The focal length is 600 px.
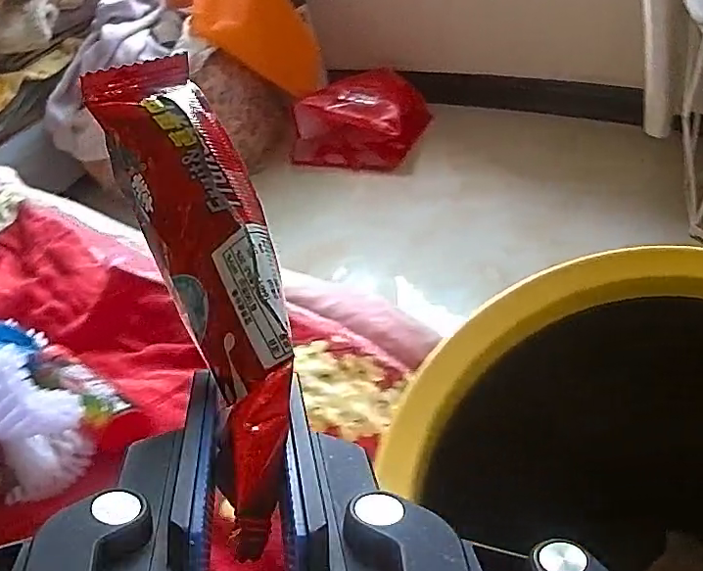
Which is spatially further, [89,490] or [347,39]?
[347,39]

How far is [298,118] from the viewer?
1.509 m

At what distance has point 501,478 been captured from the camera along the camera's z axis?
12.68 inches

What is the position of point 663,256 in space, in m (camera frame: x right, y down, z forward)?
(0.175, -0.013, 0.302)

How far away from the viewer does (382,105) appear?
146.4cm

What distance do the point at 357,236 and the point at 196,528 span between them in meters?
1.206

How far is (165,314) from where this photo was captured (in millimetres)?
388

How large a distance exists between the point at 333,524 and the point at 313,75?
5.176 feet

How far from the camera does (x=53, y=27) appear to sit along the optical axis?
1.522 meters

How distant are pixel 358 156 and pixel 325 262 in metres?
0.368

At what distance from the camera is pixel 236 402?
4.12 inches

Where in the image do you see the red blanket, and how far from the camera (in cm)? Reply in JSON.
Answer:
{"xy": [16, 287], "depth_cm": 43.4}

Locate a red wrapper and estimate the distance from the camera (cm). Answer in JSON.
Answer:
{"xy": [192, 189], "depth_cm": 11.5}

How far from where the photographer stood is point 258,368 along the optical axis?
0.346 ft

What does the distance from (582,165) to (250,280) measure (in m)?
1.301

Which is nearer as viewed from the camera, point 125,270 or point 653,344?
point 653,344

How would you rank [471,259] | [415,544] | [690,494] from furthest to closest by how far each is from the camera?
1. [471,259]
2. [690,494]
3. [415,544]

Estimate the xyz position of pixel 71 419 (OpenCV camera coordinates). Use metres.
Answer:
(-0.139, 0.070, 0.276)

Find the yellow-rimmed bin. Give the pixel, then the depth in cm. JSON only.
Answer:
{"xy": [621, 277], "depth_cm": 30.5}

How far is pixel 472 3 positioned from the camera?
1.347 meters
